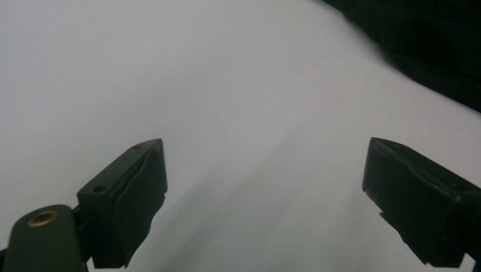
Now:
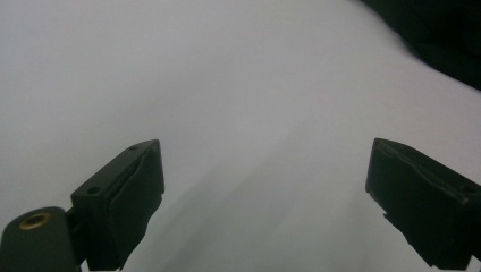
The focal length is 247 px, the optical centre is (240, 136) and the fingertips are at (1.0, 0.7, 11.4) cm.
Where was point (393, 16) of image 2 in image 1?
[371, 28]
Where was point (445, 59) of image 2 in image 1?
[423, 69]
